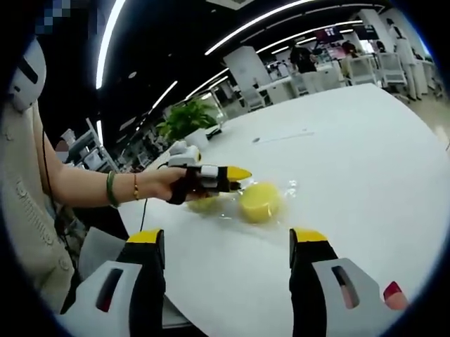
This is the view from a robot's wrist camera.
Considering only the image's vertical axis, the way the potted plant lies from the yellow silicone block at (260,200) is up.
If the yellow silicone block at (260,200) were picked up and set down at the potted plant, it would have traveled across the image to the left.
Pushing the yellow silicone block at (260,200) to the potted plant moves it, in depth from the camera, farther
